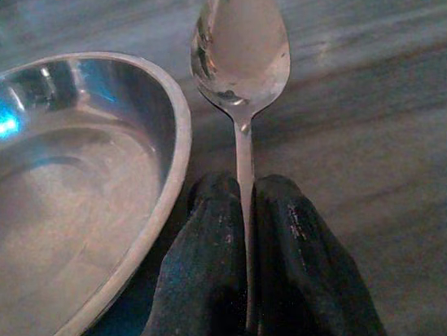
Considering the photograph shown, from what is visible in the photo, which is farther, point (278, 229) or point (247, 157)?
point (247, 157)

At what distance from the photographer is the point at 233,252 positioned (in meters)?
0.065

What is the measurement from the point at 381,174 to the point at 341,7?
133 millimetres

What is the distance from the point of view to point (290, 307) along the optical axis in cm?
6.3

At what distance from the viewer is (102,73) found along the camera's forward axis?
154 millimetres

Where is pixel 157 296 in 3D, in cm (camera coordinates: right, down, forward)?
(-1.2, 2.4, 6.2)

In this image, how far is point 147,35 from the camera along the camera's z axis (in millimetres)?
234

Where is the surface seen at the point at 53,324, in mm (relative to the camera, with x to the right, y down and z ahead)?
(-51, 47, 98)

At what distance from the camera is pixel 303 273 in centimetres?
6.2

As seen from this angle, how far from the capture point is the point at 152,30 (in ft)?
0.784

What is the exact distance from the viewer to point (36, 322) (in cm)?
10.0

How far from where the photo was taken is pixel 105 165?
14.5cm

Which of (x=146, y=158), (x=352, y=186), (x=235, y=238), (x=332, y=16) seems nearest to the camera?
(x=235, y=238)

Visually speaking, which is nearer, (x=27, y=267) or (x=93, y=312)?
(x=93, y=312)

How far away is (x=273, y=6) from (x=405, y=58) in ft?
0.222

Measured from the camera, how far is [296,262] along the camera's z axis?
0.210 ft

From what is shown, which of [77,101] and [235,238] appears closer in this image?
[235,238]

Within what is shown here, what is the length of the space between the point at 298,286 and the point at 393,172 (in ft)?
0.224

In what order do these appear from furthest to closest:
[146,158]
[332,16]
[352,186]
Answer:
[332,16] → [146,158] → [352,186]

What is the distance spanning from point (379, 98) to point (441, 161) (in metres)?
0.038

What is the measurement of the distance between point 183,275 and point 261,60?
0.315ft

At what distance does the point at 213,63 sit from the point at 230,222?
0.078 metres

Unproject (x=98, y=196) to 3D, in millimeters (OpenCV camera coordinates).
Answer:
(-52, 12, 134)
